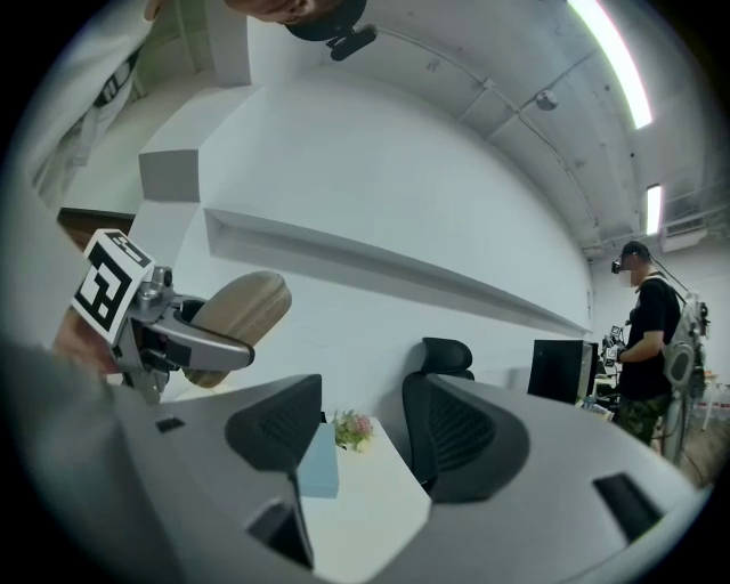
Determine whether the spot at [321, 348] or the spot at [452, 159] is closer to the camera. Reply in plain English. In this photo, of the spot at [321, 348] and the spot at [452, 159], the one closer to the camera is the spot at [321, 348].
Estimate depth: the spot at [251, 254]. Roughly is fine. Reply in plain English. Measured from the camera, the spot at [251, 254] is 68 cm away.
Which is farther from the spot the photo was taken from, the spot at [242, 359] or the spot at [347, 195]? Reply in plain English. Between the spot at [242, 359] and the spot at [347, 195], the more distant from the lens is the spot at [347, 195].
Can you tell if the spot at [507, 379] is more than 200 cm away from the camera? no
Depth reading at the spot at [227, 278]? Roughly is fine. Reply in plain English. The spot at [227, 278] sits 63 cm from the camera.
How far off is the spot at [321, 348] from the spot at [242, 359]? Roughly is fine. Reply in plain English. In the real scene, the spot at [242, 359] and the spot at [321, 348] are separated by 63 cm, point to point.
